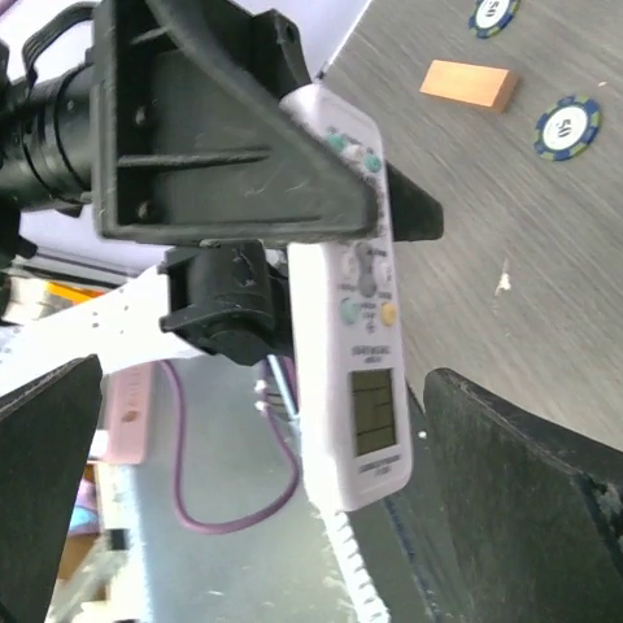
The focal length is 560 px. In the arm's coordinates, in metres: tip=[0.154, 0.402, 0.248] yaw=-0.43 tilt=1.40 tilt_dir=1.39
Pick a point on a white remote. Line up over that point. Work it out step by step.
White remote: at (353, 396)
Where the gripper would land: (314, 388)
Error right in the picture ≈ 0.005 m
Error up in the picture ≈ -0.002 m
Picture right, in the arm's axes = (cos(yaw), sin(yaw)) = (cos(-0.43), sin(-0.43)) = (0.909, -0.417)
Picture up, in the arm's axes = (-sin(yaw), cos(yaw)) = (0.417, 0.909)
Move = error right · picture right + error up · picture up = 0.005 · (0.909, -0.417) + (-0.002) · (0.417, 0.909) = (0.004, -0.004) m
New position = tip + move = (0.154, 0.402) + (0.004, -0.004) = (0.158, 0.398) m
Distance to move = √(0.004² + (-0.004)²) = 0.006 m
Lined up before moving (within 0.02 m)? 0.006 < 0.02, so yes
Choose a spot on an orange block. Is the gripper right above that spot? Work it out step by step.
Orange block: at (475, 85)
Where the gripper would land: (314, 388)
Error right in the picture ≈ -0.041 m (measured parallel to the ground, though from here the point appears right of the landing spot)
Error up in the picture ≈ 0.254 m
Picture right, in the arm's axes = (cos(yaw), sin(yaw)) = (cos(-0.43), sin(-0.43)) = (0.909, -0.417)
Picture up, in the arm's axes = (-sin(yaw), cos(yaw)) = (0.417, 0.909)
Move = error right · picture right + error up · picture up = -0.041 · (0.909, -0.417) + 0.254 · (0.417, 0.909) = (0.069, 0.248) m
New position = tip + move = (0.154, 0.402) + (0.069, 0.248) = (0.223, 0.650) m
Distance to move = √(0.069² + 0.248²) = 0.257 m
Lined up (within 0.02 m)? 0.257 ≥ 0.02, so no
